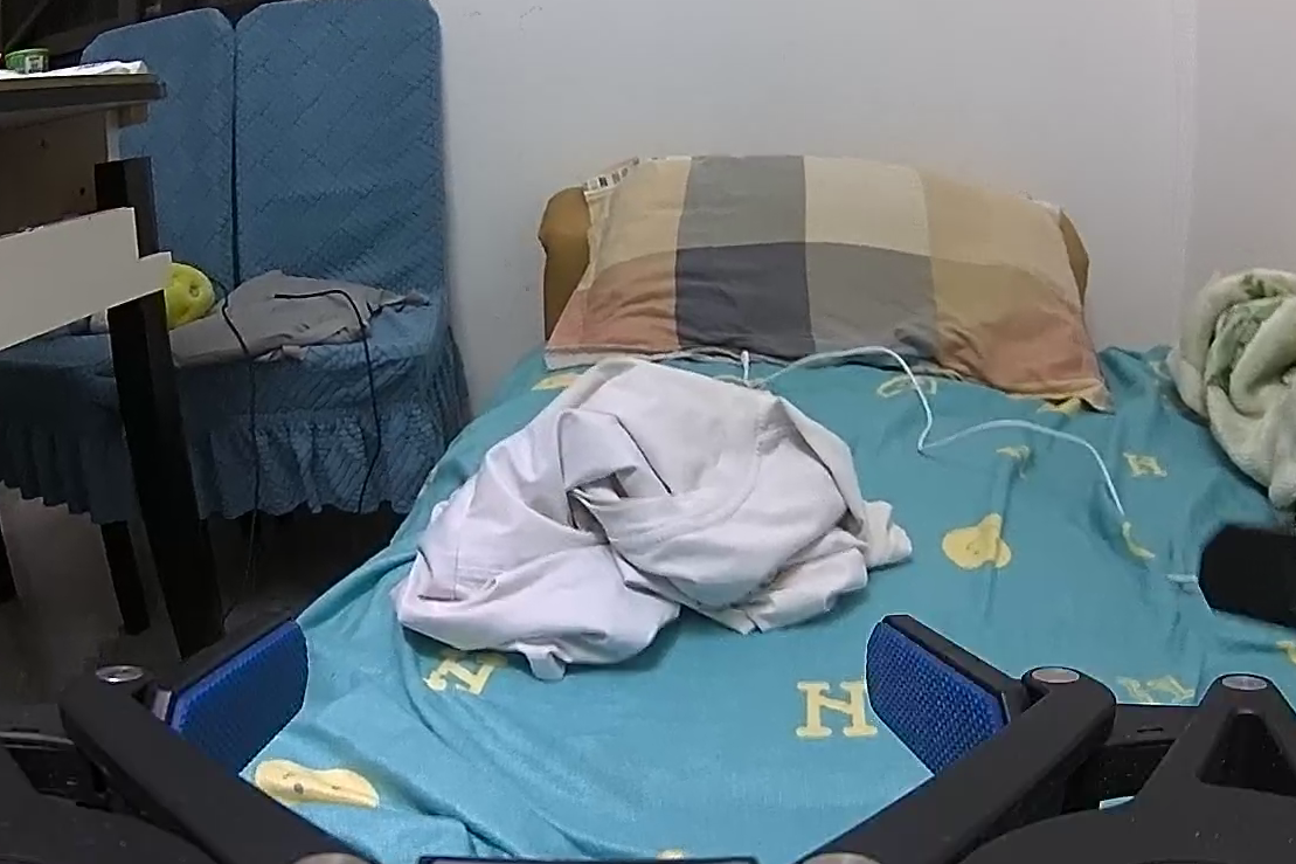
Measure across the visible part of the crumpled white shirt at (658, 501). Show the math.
Physical span ~ 28.7 cm
Edge pixels: (414, 555), (852, 460)
Apparent span = sqrt((852 - 414)**2 + (555 - 460)**2) = 448 px
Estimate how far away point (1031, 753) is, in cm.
7.6
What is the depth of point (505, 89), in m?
1.358
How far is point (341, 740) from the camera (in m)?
0.401
